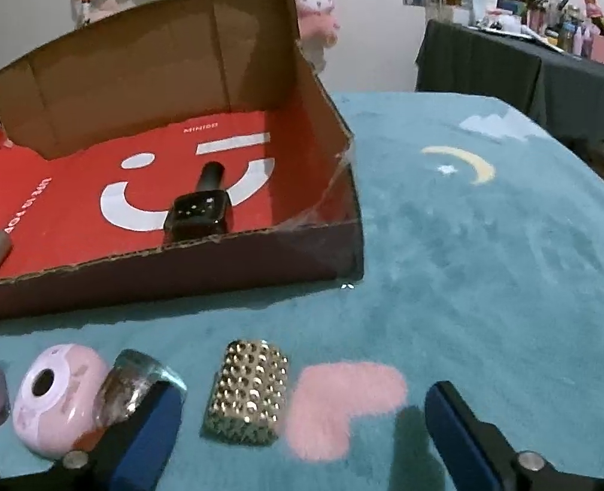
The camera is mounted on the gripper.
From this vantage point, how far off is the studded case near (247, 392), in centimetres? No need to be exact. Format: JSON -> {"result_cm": 11}
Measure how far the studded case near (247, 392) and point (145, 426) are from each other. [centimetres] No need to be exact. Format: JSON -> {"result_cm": 4}
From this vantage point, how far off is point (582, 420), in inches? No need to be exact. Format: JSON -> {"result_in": 4}
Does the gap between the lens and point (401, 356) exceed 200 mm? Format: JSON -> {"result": false}
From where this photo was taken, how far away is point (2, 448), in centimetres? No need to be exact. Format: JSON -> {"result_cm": 11}
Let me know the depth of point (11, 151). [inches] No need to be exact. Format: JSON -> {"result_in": 13}
